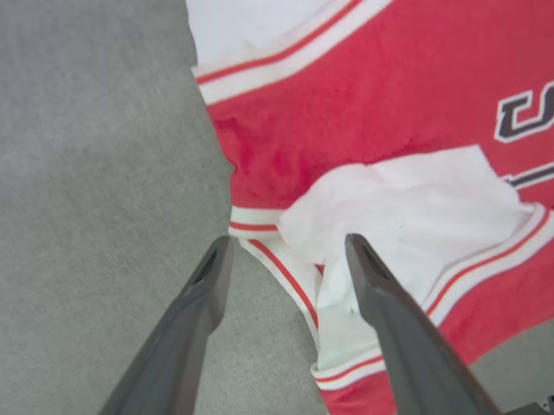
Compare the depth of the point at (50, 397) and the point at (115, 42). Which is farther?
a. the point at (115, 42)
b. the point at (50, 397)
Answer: b.
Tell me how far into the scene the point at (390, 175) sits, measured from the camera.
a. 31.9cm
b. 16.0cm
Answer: b.
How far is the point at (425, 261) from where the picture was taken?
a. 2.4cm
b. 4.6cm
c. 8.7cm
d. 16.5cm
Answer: d.
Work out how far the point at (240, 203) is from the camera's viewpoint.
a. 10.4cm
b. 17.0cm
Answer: b.
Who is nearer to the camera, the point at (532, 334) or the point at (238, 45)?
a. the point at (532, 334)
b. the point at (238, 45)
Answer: b.
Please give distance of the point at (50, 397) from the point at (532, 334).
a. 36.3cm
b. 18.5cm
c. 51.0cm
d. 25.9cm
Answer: a.
